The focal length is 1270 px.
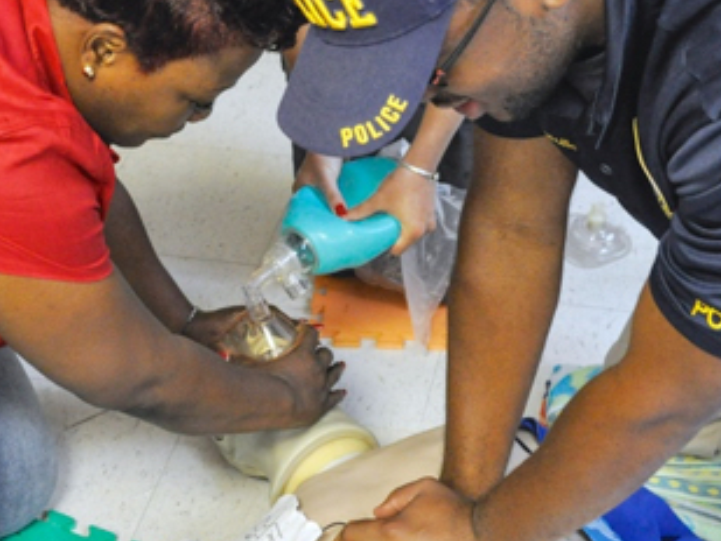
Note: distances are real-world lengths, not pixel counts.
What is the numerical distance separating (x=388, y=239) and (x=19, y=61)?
2.65 feet

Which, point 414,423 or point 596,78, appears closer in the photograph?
point 596,78

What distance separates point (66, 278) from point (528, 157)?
552 mm

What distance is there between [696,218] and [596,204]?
59.5 inches

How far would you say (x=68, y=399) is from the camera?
7.52 feet

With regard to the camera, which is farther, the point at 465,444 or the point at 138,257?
the point at 138,257

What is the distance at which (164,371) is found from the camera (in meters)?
1.59

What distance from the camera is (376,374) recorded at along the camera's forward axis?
2.31 metres

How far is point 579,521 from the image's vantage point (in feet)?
4.62

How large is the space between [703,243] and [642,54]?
0.18 meters

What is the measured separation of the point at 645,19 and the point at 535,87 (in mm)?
110

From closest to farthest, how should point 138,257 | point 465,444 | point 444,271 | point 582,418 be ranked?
point 582,418 < point 465,444 < point 138,257 < point 444,271

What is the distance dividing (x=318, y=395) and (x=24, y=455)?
479 mm

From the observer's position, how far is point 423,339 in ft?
7.71

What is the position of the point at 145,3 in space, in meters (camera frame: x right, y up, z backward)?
(-0.22, 0.28, -1.31)

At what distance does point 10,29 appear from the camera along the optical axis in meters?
1.36

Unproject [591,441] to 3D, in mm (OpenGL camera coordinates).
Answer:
(238, -177, -1324)

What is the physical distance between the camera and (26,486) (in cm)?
201

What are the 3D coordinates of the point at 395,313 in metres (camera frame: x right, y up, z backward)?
(0.07, -0.08, -2.43)

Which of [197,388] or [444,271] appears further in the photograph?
[444,271]

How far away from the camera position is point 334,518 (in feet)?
5.36

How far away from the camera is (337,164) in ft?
7.16

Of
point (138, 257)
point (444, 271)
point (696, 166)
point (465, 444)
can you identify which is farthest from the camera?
point (444, 271)
